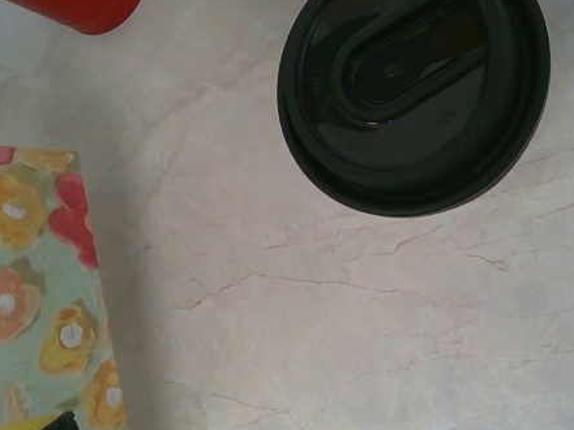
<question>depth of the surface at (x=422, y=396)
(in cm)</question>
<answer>26.5</answer>
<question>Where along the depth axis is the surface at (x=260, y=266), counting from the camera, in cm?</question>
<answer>31.3</answer>
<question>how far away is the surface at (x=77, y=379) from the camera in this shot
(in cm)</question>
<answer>27.3</answer>
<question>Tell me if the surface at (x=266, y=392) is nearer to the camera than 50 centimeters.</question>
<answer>Yes</answer>
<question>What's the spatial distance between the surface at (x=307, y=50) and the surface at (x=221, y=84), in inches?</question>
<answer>6.5</answer>
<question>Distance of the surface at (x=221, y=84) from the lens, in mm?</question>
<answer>329</answer>
